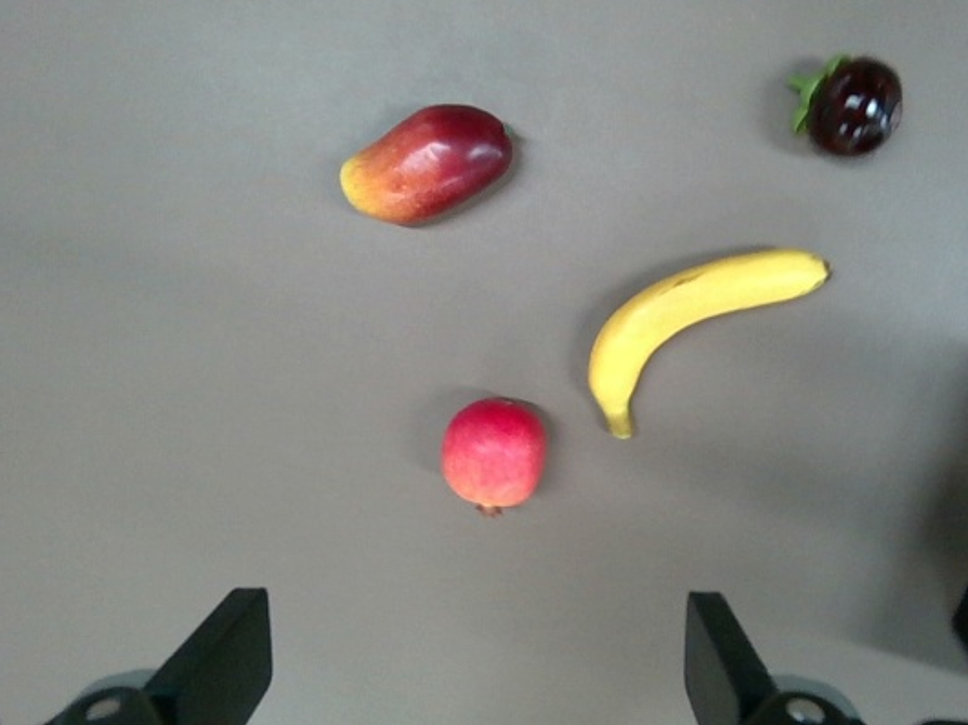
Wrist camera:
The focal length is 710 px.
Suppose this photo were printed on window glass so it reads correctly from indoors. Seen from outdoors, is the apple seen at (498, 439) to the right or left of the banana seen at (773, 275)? right
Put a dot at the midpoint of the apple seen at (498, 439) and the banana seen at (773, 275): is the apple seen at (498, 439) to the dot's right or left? left
